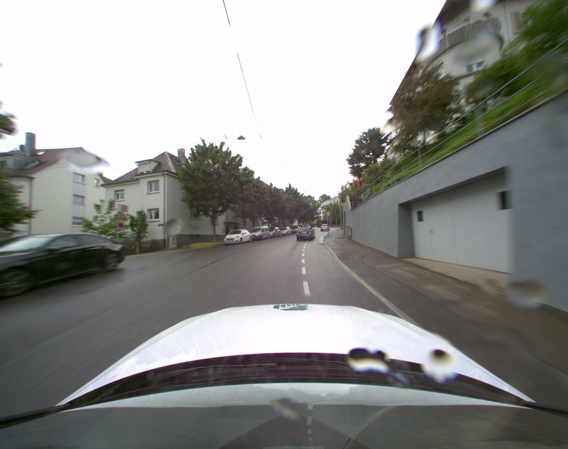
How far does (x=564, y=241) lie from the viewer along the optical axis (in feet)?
10.6

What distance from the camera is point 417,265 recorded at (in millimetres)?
6834

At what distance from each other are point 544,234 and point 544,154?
131 cm

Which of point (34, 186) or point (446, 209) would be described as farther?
point (34, 186)

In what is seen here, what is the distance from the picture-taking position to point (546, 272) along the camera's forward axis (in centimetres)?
344

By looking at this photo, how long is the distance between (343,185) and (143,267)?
14.6 meters

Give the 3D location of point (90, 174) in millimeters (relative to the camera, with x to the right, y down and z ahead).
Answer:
(-27204, -6571, 29315)

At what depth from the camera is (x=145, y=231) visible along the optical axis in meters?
19.8

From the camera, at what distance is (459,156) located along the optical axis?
550cm

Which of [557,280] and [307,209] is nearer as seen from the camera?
[557,280]

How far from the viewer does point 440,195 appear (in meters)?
6.91

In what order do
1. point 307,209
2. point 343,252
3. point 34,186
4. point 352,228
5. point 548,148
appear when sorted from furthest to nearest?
point 307,209 > point 34,186 > point 352,228 > point 343,252 > point 548,148

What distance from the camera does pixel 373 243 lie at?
11.7 meters

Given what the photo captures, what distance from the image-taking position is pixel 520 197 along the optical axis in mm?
3898

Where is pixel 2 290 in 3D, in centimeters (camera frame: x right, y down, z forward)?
(-632, 147, 471)

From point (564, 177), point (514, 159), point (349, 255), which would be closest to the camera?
point (564, 177)

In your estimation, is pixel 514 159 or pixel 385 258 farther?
pixel 385 258

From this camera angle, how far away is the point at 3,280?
4770 mm

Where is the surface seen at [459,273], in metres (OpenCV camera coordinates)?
(4.35, 1.26, 5.38)

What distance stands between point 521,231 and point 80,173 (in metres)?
40.1

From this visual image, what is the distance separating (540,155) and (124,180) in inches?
1226

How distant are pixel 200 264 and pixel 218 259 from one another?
4.14ft

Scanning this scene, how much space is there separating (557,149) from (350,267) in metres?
5.40
